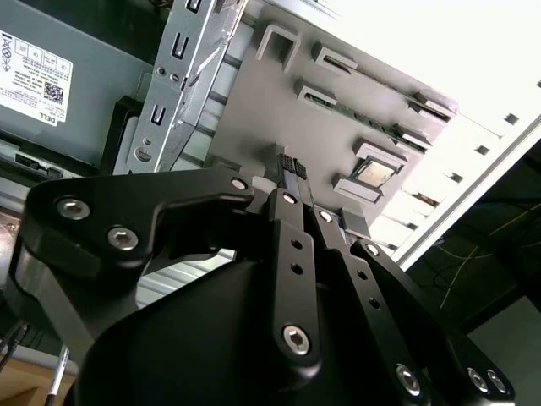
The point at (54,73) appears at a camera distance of 18 centimetres.
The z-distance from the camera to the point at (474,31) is 30 centimetres.
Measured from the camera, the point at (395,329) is 8 centimetres away.
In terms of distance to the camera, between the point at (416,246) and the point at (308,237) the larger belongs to the point at (416,246).
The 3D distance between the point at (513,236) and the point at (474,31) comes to 143 centimetres.
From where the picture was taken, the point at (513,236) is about 141 centimetres away.
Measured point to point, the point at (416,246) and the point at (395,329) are 40 centimetres apart.
